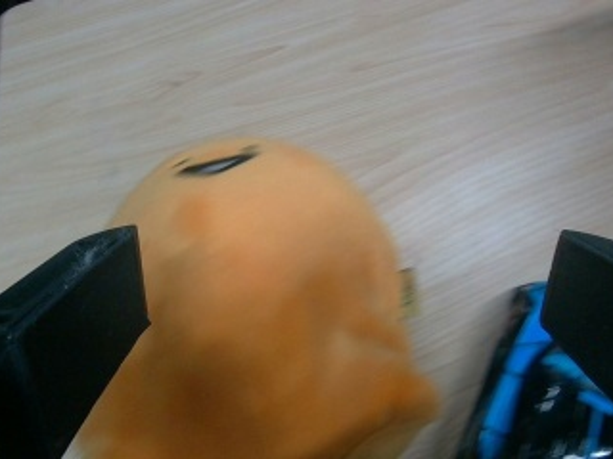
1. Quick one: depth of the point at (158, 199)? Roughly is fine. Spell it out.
fourteen centimetres
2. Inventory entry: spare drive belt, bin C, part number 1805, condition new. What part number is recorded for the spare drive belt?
1805
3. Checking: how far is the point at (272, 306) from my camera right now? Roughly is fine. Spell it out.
twelve centimetres
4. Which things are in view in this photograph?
An orange plush, a blue and black item, two dark gripper fingers and a wooden surface.
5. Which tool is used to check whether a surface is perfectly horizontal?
A spirit level.
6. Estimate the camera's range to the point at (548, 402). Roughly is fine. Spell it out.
sixteen centimetres
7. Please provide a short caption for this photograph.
A soft orange plush rests on a table between two dark gripper fingers.
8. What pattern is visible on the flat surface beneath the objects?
A light wood grain.
